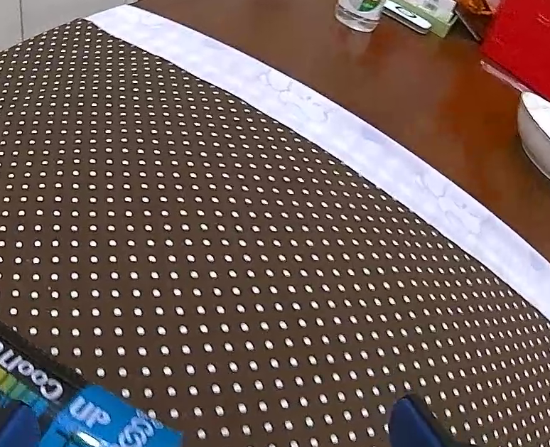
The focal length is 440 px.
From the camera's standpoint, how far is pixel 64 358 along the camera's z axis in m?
0.199

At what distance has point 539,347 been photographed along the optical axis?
0.306m

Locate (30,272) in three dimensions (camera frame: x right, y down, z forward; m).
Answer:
(-0.140, 0.026, 0.224)

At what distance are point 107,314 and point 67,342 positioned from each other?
0.091 ft

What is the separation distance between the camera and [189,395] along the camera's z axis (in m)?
0.209

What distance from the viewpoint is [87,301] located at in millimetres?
224

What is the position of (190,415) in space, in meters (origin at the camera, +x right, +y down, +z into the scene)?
(-0.041, 0.096, 0.202)

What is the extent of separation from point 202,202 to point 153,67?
17.7 cm

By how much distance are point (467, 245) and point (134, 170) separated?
273 mm

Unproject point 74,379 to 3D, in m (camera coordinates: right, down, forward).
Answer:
(-0.076, 0.059, 0.148)

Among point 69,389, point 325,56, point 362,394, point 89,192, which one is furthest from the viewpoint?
point 325,56

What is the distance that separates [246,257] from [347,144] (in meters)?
0.166

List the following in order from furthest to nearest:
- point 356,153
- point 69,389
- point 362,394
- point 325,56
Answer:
point 325,56, point 356,153, point 362,394, point 69,389

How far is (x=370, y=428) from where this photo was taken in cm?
22.5

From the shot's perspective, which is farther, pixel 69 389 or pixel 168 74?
pixel 168 74

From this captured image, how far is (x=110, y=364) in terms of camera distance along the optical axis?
20.6 cm

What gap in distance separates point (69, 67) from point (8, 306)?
24.9cm

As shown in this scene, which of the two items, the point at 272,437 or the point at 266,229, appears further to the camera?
the point at 266,229

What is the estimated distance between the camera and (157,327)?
228 millimetres

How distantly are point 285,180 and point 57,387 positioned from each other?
23.2 cm

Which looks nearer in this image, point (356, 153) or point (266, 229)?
point (266, 229)

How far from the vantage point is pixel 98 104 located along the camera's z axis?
333 millimetres

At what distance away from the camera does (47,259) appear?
23.3cm
